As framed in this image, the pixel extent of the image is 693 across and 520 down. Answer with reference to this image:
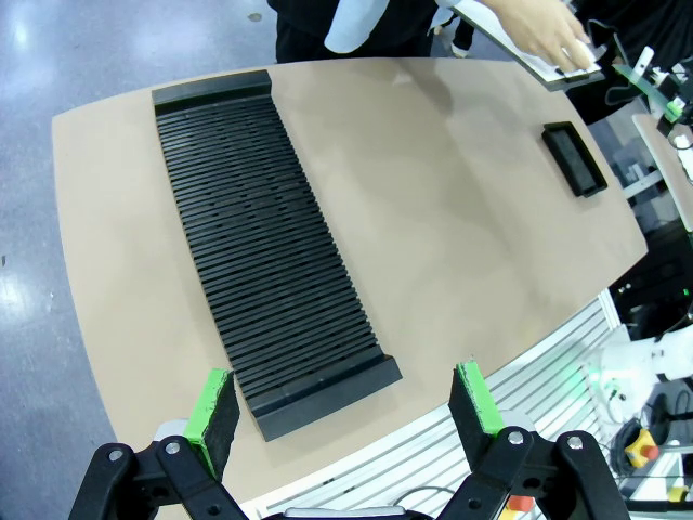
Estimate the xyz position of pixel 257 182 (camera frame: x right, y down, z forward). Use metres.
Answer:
(-0.117, -0.110, 0.501)

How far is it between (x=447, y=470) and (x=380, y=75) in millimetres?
744

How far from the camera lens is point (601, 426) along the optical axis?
78.4 cm

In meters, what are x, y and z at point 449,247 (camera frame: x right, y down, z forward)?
(0.162, -0.029, 0.599)

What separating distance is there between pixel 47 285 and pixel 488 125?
4.842ft

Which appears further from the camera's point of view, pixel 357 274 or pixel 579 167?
pixel 579 167

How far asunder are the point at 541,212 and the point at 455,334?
34.1 cm

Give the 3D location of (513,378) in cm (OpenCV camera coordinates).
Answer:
(34.8, 23.4, 74.1)

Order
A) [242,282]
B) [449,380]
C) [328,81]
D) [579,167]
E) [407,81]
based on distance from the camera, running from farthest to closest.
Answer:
[579,167] > [407,81] > [328,81] > [449,380] > [242,282]

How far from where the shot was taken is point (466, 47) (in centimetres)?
223.8

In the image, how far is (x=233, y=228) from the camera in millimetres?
471

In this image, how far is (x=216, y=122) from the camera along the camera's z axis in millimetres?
509

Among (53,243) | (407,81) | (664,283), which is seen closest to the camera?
(407,81)

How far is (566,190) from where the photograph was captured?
763 millimetres

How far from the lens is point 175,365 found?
16.14 inches

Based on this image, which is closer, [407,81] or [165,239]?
[165,239]

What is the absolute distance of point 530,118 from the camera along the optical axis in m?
0.802

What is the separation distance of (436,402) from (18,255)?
4.939ft

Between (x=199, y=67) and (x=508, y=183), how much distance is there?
1561mm

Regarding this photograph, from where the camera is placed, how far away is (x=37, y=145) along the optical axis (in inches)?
48.91

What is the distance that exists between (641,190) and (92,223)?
207.7cm

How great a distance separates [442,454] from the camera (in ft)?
2.102
